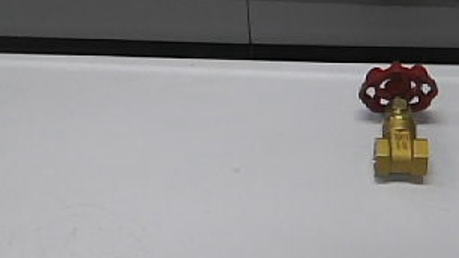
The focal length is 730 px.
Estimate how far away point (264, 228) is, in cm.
44.8
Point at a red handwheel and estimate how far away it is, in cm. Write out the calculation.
Location: (411, 84)
Edges: (360, 88), (435, 85)
Span in the image = √((435 − 360)² + (88 − 85)²) = 75 px
Physical span ≈ 5.0 cm
Distance = focal length × physical span / span in the image = 730 × 5.0 / 75 = 48.7 cm
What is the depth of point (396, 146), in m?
0.464
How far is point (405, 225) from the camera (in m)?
0.452
